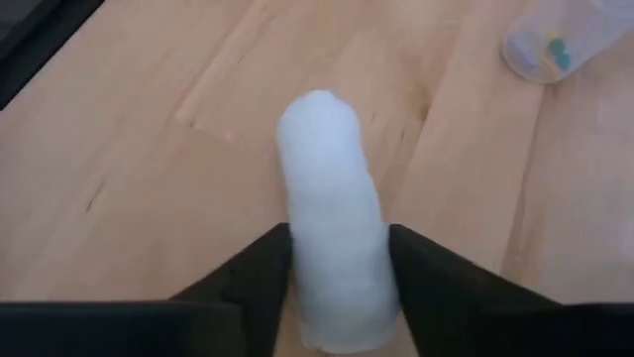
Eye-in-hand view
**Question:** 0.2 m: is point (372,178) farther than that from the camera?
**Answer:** no

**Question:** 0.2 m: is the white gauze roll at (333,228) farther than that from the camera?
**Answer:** no

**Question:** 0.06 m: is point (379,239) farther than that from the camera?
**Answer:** yes

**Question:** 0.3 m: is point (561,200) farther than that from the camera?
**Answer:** no

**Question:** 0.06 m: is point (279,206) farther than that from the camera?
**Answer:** yes

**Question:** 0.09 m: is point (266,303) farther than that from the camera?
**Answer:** no

